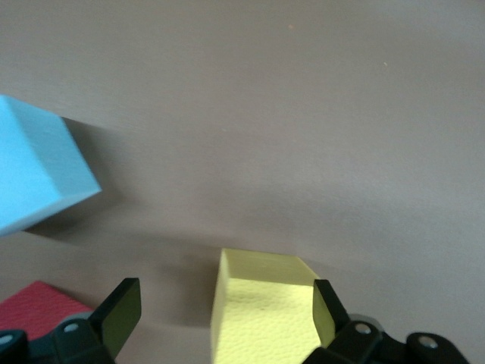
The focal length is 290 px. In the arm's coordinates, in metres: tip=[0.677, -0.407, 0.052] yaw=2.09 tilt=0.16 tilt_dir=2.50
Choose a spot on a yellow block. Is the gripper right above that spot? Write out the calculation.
Yellow block: pixel (261, 325)
Where the gripper would land: (226, 296)
Offset right in the image ≈ 0.018 m
Offset up in the image ≈ -0.016 m
Image right, in the arm's axes = (cos(yaw), sin(yaw)) = (cos(2.09), sin(2.09)) = (-0.496, 0.868)
Image up, in the arm's axes = (-sin(yaw), cos(yaw)) = (-0.868, -0.496)
Move = offset right · image right + offset up · image up = 0.018 · (-0.496, 0.868) + (-0.016) · (-0.868, -0.496) = (0.005, 0.024) m
Goal = tip + move = (0.677, -0.407) + (0.005, 0.024) = (0.682, -0.383) m
Distance to move = √(0.005² + 0.024²) = 0.025 m
Lined up (within 0.02 m)? 0.025 ≥ 0.02, so no
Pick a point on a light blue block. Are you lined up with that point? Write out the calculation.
Light blue block: pixel (46, 176)
Where the gripper would land: (226, 296)
Offset right in the image ≈ -0.090 m
Offset up in the image ≈ 0.069 m
Image right, in the arm's axes = (cos(yaw), sin(yaw)) = (cos(2.09), sin(2.09)) = (-0.496, 0.868)
Image up, in the arm's axes = (-sin(yaw), cos(yaw)) = (-0.868, -0.496)
Move = offset right · image right + offset up · image up = -0.090 · (-0.496, 0.868) + 0.069 · (-0.868, -0.496) = (-0.015, -0.112) m
Goal = tip + move = (0.677, -0.407) + (-0.015, -0.112) = (0.662, -0.519) m
Distance to move = √((-0.015)² + (-0.112)²) = 0.113 m
Lined up (within 0.02 m)? 0.113 ≥ 0.02, so no
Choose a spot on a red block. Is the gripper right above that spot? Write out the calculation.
Red block: pixel (34, 310)
Where the gripper would land: (226, 296)
Offset right in the image ≈ -0.117 m
Offset up in the image ≈ -0.014 m
Image right, in the arm's axes = (cos(yaw), sin(yaw)) = (cos(2.09), sin(2.09)) = (-0.496, 0.868)
Image up, in the arm's axes = (-sin(yaw), cos(yaw)) = (-0.868, -0.496)
Move = offset right · image right + offset up · image up = -0.117 · (-0.496, 0.868) + (-0.014) · (-0.868, -0.496) = (0.070, -0.095) m
Goal = tip + move = (0.677, -0.407) + (0.070, -0.095) = (0.747, -0.502) m
Distance to move = √(0.070² + (-0.095)²) = 0.118 m
Lined up (within 0.02 m)? 0.118 ≥ 0.02, so no
